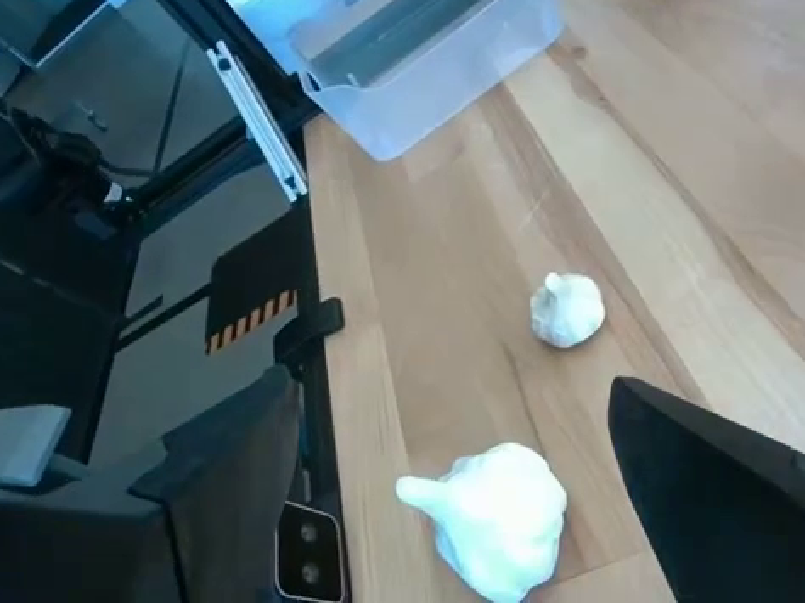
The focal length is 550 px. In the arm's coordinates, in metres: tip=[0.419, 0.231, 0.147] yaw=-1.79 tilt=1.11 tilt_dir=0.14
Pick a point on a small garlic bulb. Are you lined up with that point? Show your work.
Small garlic bulb: pixel (564, 309)
Where the gripper would land if lowered straight down: (670, 543)
Gap right in the image ≈ -0.015 m
Gap up in the image ≈ 0.099 m
Image right, in the arm's axes = (cos(yaw), sin(yaw)) = (cos(-1.79), sin(-1.79)) = (-0.217, -0.976)
Image up, in the arm's axes = (-sin(yaw), cos(yaw)) = (0.976, -0.217)
Move = gap right × image right + gap up × image up = -0.015 × (-0.217, -0.976) + 0.099 × (0.976, -0.217) = (0.100, -0.007) m
Goal = tip + move = (0.419, 0.231) + (0.100, -0.007) = (0.519, 0.224) m
Length of the move = √(0.100² + (-0.007)²) = 0.100 m
Lined up (within 0.02 m)? 0.100 ≥ 0.02, so no
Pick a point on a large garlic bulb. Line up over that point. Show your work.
Large garlic bulb: pixel (493, 508)
Where the gripper would land if lowered straight down: (670, 543)
Gap right in the image ≈ -0.047 m
Gap up in the image ≈ 0.009 m
Image right, in the arm's axes = (cos(yaw), sin(yaw)) = (cos(-1.79), sin(-1.79)) = (-0.217, -0.976)
Image up, in the arm's axes = (-sin(yaw), cos(yaw)) = (0.976, -0.217)
Move = gap right × image right + gap up × image up = -0.047 × (-0.217, -0.976) + 0.009 × (0.976, -0.217) = (0.019, 0.044) m
Goal = tip + move = (0.419, 0.231) + (0.019, 0.044) = (0.438, 0.275) m
Length of the move = √(0.019² + 0.044²) = 0.048 m
Lined up before moving (within 0.02 m)? 0.048 ≥ 0.02, so no
